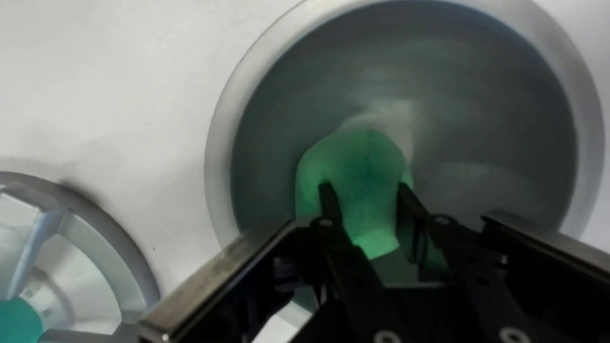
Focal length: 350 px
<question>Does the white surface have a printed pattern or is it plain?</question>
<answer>The white surface looks plain, with no printed pattern.</answer>
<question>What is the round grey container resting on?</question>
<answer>The round grey container is resting on a white surface.</answer>
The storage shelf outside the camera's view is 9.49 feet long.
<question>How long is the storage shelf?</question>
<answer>The storage shelf is 9.49 feet long.</answer>
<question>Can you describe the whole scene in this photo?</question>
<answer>A black robotic gripper reaches over a round grey bowl-like container with a soft-looking green object inside. The container sits on a white surface. Another grey round object, with a bit of green in it, is partly visible at the lower left.</answer>
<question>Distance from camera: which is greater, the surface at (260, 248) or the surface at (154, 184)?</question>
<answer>the surface at (154, 184)</answer>
